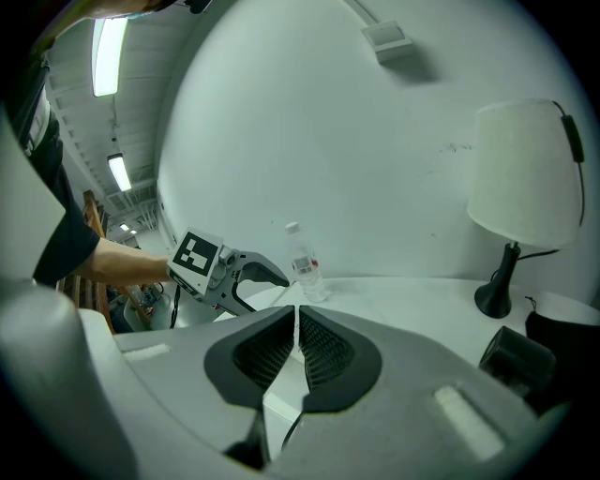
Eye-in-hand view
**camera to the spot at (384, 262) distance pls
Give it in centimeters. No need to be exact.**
36

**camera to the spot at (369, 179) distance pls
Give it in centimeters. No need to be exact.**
30

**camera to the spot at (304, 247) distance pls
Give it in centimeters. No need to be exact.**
32

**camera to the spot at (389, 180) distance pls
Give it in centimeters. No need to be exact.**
27

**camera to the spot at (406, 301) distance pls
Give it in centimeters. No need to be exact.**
27

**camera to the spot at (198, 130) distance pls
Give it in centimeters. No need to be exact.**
58

